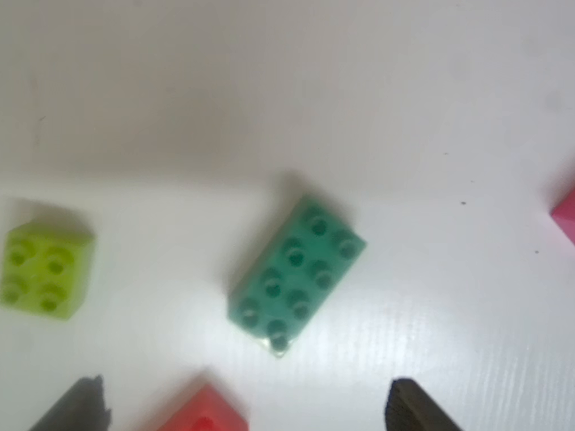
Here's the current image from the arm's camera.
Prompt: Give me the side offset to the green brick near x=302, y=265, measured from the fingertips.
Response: 24 mm to the right

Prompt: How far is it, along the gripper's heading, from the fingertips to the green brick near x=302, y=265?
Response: 69 mm

